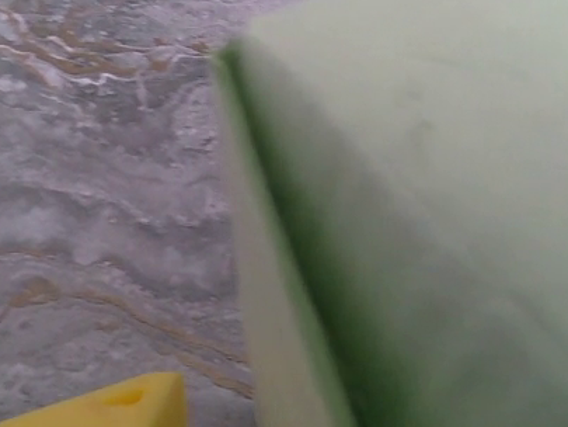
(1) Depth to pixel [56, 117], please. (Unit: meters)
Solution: roughly 0.153 meters
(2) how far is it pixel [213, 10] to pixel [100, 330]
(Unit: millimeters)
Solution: roughly 114 millimeters
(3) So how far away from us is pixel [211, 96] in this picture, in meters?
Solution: roughly 0.166 meters
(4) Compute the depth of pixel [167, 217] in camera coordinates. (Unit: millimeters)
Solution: roughly 143 millimeters
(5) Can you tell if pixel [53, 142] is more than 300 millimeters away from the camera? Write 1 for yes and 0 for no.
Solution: 0
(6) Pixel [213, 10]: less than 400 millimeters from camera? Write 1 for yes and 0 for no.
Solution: 1
